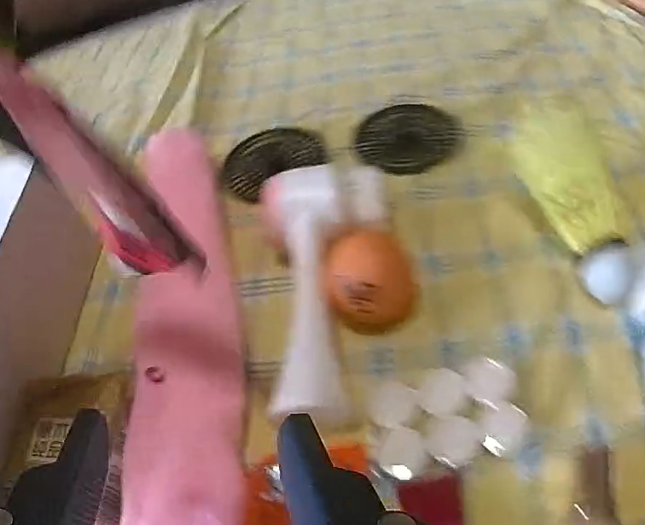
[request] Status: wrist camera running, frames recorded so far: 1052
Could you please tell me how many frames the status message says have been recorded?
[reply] The status message says 1052 frames have been recorded so far.
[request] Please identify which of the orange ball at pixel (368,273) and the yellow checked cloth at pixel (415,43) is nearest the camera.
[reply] orange ball
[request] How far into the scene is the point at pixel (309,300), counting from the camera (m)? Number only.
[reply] 0.215
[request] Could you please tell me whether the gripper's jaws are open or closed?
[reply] Open, with a gap between them
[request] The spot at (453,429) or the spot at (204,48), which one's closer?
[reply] spot at (453,429)
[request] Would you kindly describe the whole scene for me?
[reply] An assortment of small items is spread over a yellow checked cloth, including an orange ball, two black round discs with a ringed pattern, a white object with a flared end, a yellow shuttlecock-like item and a cluster of white round pieces. A long pink object lies on the left, with another pinkish object above it. Two dark gripper jaws show at the bottom, and the picture is rather blurry.
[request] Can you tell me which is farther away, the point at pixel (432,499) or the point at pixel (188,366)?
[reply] point at pixel (188,366)
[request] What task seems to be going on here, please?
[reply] A gripper seems to be moving over assorted items on a cloth, perhaps to pick one up, though the exact task isn't clear.
